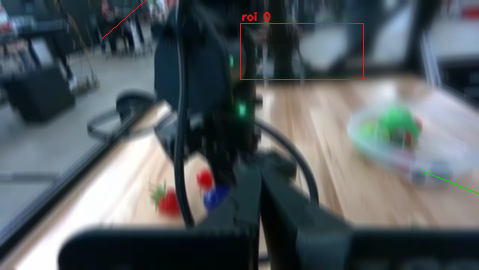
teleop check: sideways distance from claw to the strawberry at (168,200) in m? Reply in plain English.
Around 0.106 meters to the left.
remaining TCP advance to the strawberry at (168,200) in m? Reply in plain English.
Roughly 0.172 meters.
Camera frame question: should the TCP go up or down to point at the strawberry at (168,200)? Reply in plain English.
Direction: down.
